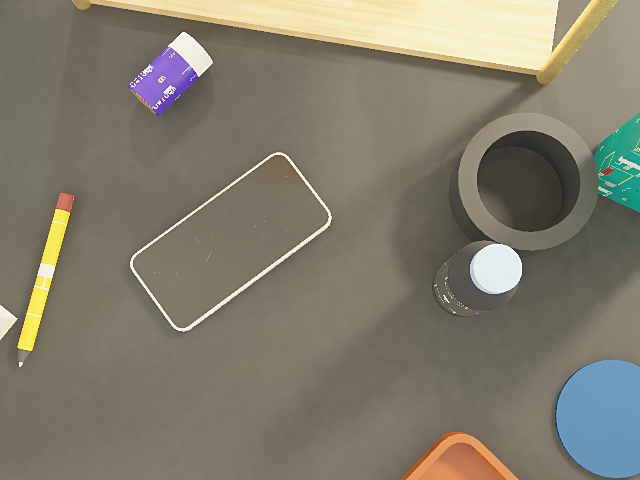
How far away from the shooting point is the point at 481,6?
2.251 ft

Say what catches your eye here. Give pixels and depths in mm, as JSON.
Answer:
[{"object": "marker", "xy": [44, 276], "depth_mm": 657}, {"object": "bottle", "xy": [477, 279], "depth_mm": 529}]

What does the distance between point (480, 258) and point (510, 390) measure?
0.17 meters

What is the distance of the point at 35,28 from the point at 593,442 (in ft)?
1.79

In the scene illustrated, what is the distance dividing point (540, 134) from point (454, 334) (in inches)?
6.48

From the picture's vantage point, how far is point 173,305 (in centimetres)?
65.7

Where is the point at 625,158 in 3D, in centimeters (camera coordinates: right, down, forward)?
(20.7, -5.5, 58.3)

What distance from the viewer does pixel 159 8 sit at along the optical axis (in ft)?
2.25

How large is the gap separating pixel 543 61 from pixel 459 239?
15.6 cm

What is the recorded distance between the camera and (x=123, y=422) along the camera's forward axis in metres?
0.65

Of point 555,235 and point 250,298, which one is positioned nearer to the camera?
point 555,235

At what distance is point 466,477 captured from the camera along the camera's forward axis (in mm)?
644

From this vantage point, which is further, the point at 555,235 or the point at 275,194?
the point at 275,194

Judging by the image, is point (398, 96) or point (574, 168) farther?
point (398, 96)

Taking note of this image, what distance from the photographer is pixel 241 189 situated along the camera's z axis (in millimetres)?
669

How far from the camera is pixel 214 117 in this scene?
686 mm

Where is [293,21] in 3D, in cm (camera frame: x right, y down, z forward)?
(-2.1, -17.4, 68.4)

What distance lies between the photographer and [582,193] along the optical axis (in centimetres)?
62.8
